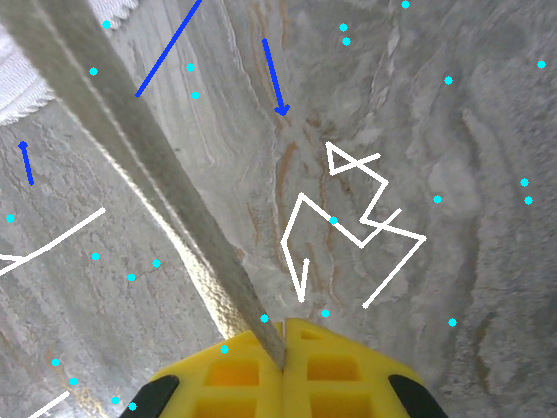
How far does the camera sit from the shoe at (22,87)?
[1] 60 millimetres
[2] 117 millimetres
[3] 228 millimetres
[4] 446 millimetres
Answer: [2] 117 millimetres
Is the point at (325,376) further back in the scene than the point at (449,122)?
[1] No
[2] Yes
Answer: [1] No
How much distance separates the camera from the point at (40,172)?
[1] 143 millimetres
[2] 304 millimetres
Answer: [1] 143 millimetres
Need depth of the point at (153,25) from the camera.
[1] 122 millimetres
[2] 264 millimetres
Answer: [1] 122 millimetres
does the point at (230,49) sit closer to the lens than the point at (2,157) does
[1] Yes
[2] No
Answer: [1] Yes
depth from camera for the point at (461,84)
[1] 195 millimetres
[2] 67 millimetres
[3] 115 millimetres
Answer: [3] 115 millimetres
